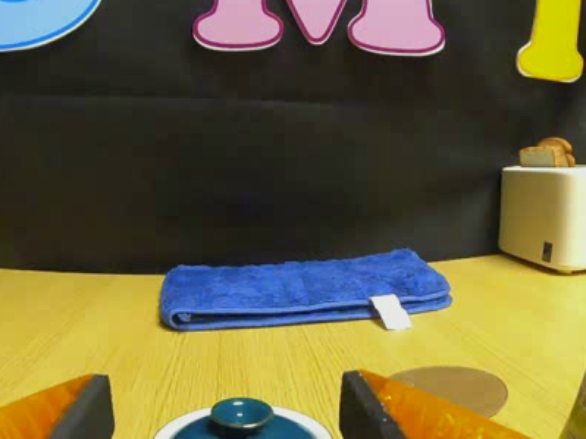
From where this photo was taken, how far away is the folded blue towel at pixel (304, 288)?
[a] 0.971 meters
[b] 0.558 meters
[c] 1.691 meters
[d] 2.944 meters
b
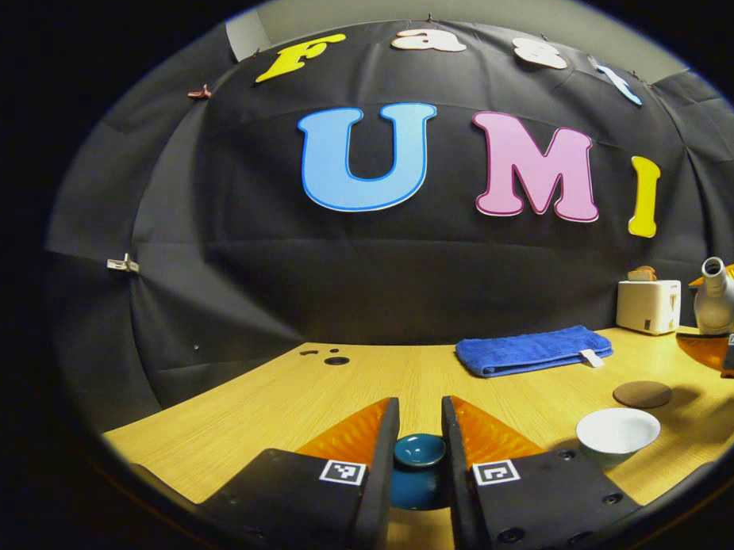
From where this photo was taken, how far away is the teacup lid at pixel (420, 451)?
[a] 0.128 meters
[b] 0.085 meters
b
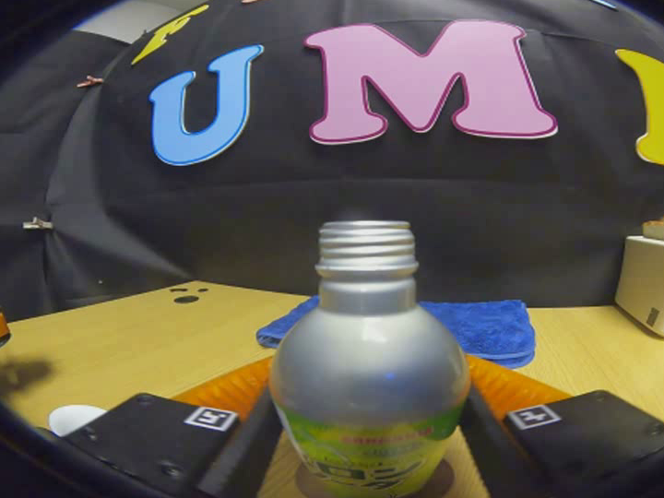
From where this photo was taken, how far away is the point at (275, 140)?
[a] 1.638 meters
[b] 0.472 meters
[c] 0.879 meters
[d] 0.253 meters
b
